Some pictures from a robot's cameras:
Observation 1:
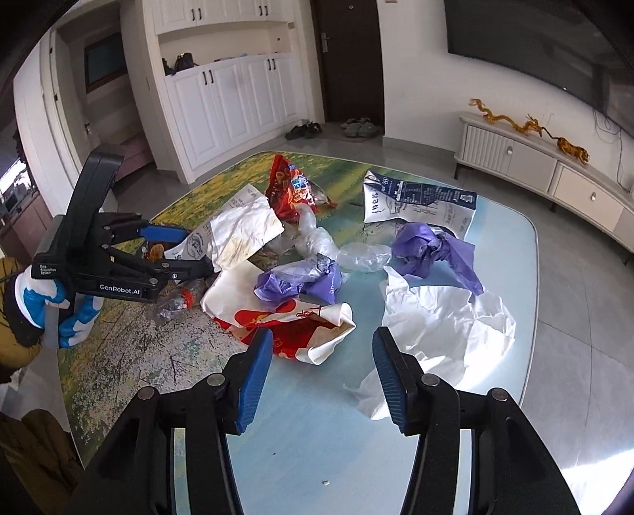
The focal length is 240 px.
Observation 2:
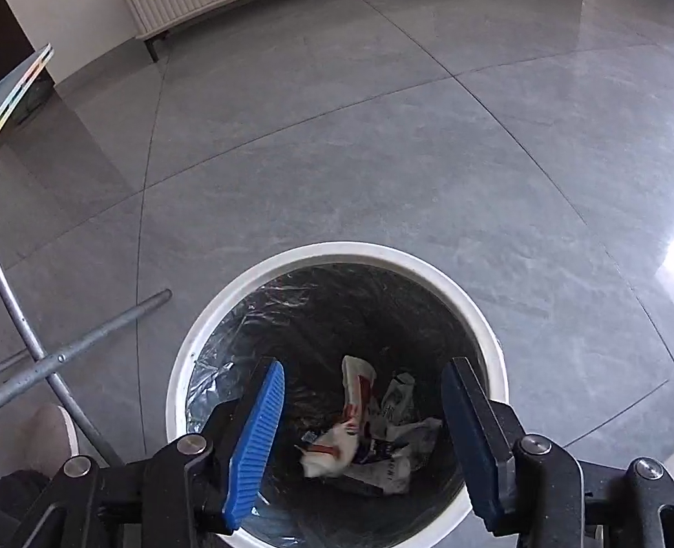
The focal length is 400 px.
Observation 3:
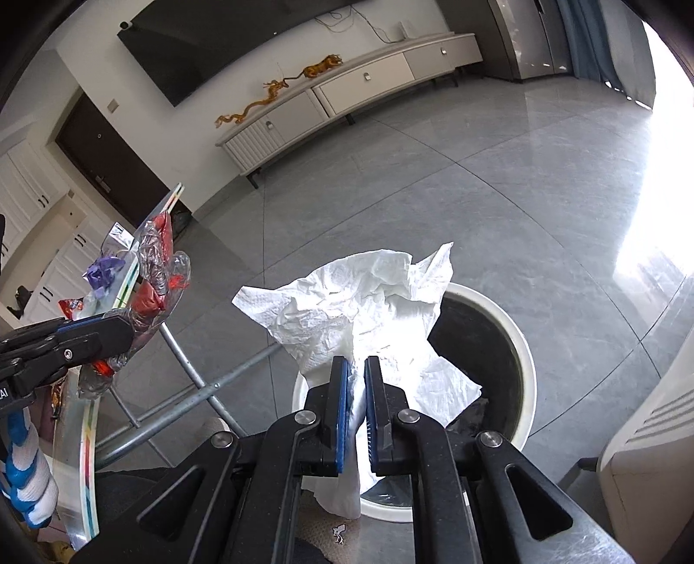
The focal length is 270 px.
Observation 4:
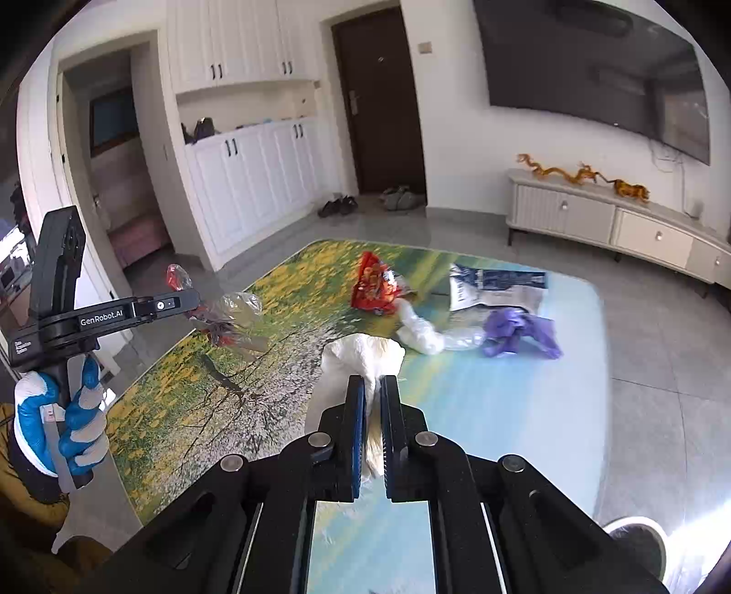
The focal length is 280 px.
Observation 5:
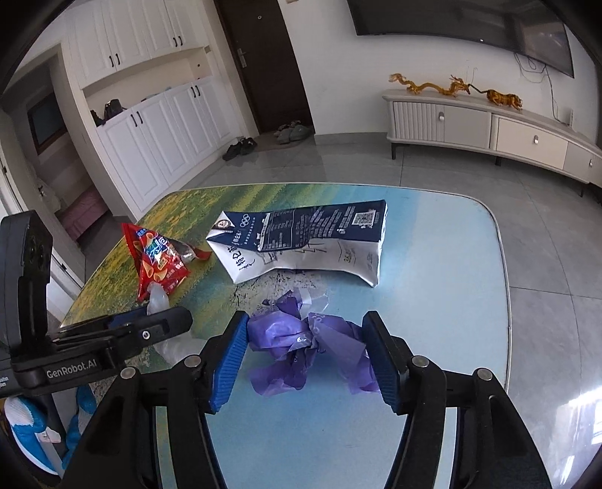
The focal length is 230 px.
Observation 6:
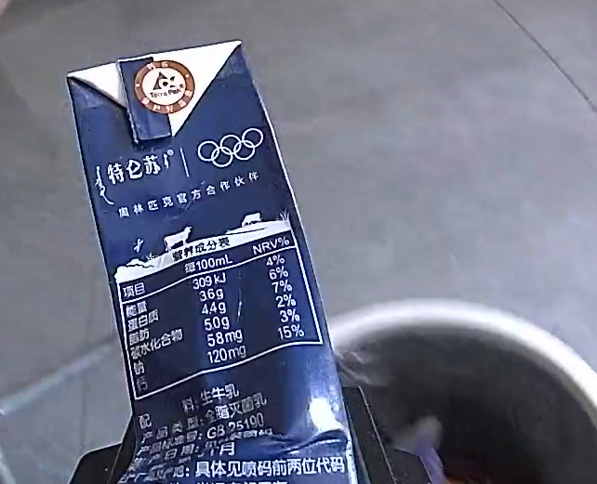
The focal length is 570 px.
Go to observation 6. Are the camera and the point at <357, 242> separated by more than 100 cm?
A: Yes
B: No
B

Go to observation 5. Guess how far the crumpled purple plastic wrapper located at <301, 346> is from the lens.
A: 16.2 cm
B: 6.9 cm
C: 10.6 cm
C

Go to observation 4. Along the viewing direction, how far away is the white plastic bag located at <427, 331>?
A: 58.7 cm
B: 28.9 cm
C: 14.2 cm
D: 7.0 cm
B

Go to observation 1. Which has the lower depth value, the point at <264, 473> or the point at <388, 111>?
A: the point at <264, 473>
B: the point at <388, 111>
A

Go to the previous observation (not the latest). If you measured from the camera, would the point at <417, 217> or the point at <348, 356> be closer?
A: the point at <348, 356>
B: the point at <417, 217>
A

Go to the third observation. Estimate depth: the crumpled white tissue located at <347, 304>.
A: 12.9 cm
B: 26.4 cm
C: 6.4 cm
A

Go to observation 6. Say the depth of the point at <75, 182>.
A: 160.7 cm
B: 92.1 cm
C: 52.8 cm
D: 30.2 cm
B

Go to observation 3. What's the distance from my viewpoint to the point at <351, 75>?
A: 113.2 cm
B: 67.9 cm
A

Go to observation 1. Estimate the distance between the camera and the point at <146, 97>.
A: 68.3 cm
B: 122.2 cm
B

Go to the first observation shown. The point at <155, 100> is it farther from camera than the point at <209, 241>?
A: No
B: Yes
B

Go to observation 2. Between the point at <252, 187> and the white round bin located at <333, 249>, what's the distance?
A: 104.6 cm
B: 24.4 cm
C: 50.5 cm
C

